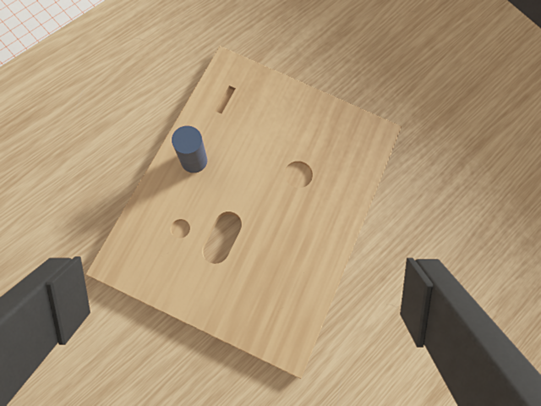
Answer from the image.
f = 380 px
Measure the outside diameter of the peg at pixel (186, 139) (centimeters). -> 1.9 cm.
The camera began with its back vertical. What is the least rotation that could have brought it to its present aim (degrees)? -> 75 degrees.
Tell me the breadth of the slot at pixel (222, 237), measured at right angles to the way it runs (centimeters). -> 1.9 cm.
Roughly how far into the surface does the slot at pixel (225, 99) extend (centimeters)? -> 0.4 cm.
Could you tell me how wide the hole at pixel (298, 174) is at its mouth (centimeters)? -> 2.1 cm.
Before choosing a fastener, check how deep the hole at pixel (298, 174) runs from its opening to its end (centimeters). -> 0.3 cm.
